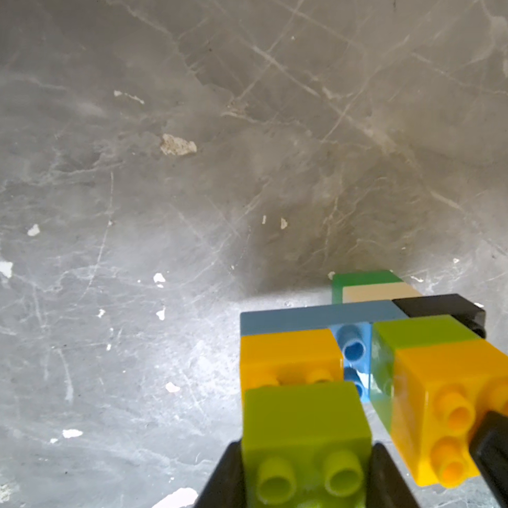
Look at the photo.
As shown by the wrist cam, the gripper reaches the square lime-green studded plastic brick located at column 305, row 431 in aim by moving up.
